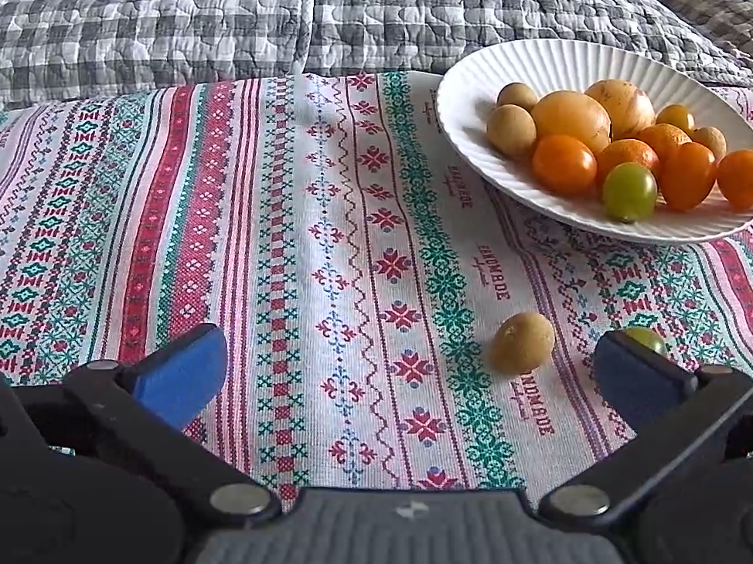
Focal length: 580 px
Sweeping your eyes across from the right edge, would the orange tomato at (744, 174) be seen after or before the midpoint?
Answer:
before
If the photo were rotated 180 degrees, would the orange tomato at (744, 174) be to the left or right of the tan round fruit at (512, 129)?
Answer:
left
